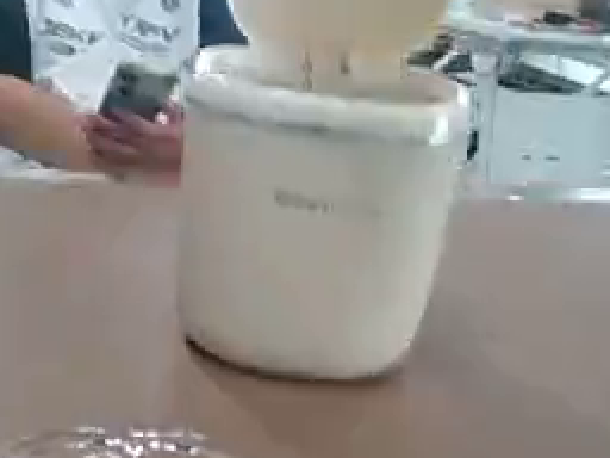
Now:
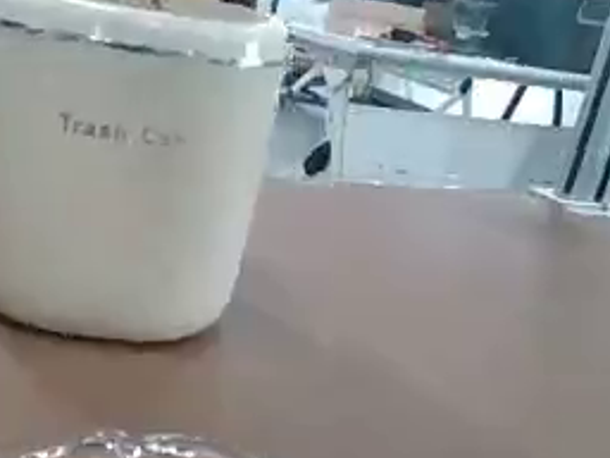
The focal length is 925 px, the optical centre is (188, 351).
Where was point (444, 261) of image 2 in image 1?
[609, 285]
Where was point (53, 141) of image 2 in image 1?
[264, 212]
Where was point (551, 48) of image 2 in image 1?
out of view
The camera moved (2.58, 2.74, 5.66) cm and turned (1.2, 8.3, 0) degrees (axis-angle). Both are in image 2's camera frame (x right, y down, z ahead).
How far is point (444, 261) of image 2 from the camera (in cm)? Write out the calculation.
Same point in image 1: (609, 285)
Lens distortion: small
With the camera's turn undone = (609, 285) rotated by (-1.2, -8.3, 0) degrees = (456, 307)
Shift in y = 307 - 261 = 46 px
Pixels from centre = 307 - 351 = -44 px
Depth = (focal length × move down - pixels from centre × move ahead) / shift = (925 × 2.74 - (-44) × 5.66) / 46 = (2534.5 - (-249.04)) / 46 = 2783.54 / 46 = 60.5 cm
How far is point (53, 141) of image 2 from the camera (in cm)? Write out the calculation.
Same point in image 1: (264, 212)
Lens distortion: small
With the camera's turn undone = (264, 212) rotated by (-1.2, -8.3, 0) degrees = (130, 232)
Shift in y = 232 - 141 = 91 px
Pixels from centre = 232 - 351 = -119 px
Depth = (focal length × move down - pixels from centre × move ahead) / shift = (925 × 2.74 - (-119) × 5.66) / 91 = (2534.5 - (-673.54)) / 91 = 3208.04 / 91 = 35.3 cm
